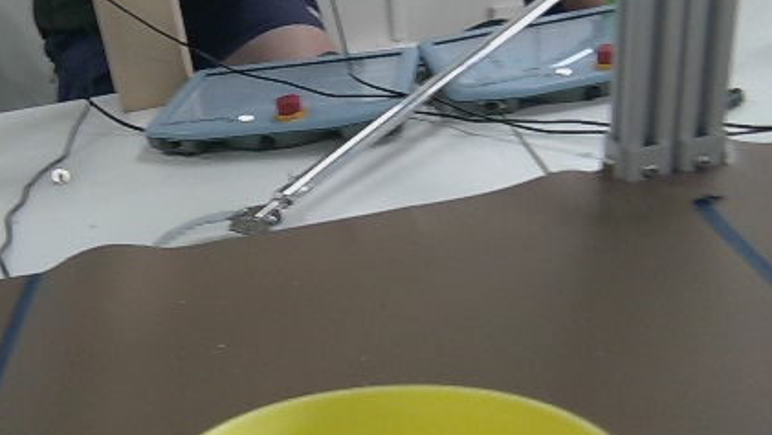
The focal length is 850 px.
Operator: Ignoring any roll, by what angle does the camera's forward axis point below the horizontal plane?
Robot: approx. 28°
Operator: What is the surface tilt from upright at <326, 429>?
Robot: approx. 25°
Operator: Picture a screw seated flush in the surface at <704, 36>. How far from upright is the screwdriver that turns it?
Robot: approx. 88°
